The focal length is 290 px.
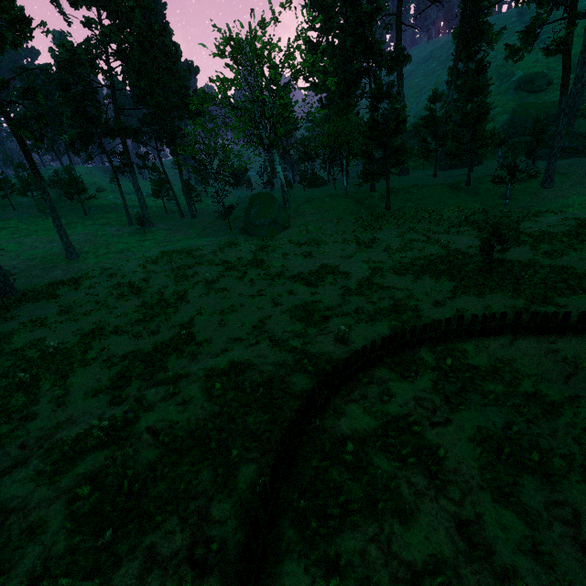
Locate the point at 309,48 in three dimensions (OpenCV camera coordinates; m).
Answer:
(3.19, -46.16, 55.22)

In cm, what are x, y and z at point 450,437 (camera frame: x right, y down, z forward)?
(561, 513, 1041)

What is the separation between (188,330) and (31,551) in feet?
35.9

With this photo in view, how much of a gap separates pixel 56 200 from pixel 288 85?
52.7 m

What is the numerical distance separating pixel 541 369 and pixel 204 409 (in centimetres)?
1407

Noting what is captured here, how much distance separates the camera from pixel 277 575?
6039 mm

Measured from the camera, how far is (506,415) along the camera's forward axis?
1153 centimetres

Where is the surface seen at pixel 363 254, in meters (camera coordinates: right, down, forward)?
(6.50, -3.61, 27.17)

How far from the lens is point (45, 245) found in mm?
41188

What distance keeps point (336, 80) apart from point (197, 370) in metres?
42.0

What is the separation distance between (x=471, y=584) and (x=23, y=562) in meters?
10.4

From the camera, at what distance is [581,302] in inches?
597

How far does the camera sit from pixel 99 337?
18.6 meters

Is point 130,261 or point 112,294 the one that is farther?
point 130,261

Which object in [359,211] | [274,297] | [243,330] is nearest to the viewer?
[243,330]

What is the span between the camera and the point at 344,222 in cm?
3722

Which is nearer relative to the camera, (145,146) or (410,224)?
(410,224)

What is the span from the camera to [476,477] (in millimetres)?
9414

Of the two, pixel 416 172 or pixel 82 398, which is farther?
pixel 416 172

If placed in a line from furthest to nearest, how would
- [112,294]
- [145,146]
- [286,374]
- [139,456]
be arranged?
[145,146], [112,294], [286,374], [139,456]

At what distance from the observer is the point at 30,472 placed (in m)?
8.94

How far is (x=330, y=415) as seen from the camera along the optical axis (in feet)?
33.1

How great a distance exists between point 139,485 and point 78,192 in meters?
59.0
